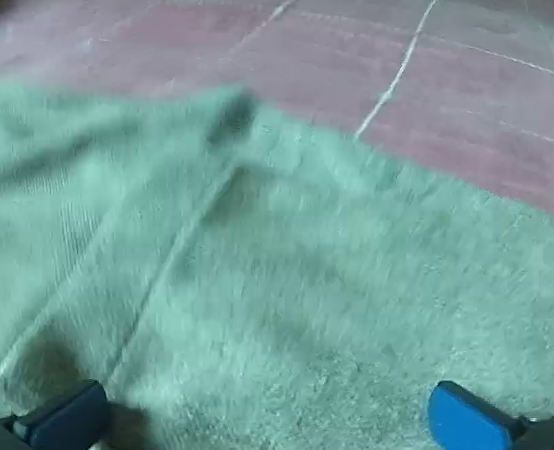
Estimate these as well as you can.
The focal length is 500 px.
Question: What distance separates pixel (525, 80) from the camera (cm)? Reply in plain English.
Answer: Its depth is about 41.1 centimetres.

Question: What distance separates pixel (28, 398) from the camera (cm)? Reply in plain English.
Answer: Its depth is about 12.1 centimetres.

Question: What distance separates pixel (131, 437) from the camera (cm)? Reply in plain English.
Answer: Its depth is about 12.0 centimetres.

